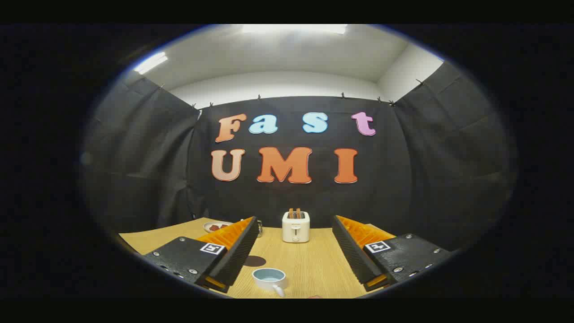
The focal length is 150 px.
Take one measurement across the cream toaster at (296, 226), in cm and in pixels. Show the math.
True size: about 13.5 cm
Opposite edges: (281, 226), (310, 226)
Size in the image = 310 - 281 = 29 px
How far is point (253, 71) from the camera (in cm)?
139.3
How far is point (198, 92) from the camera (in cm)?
142.3
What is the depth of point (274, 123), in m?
1.117
